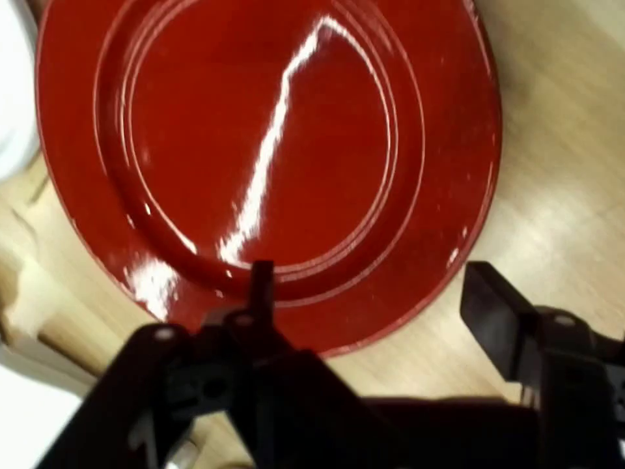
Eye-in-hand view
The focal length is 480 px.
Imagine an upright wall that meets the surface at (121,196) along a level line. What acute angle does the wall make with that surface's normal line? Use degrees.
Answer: 33
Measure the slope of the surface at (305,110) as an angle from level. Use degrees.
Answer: 2
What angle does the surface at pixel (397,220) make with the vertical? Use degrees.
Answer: 63
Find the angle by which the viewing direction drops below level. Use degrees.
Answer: 64
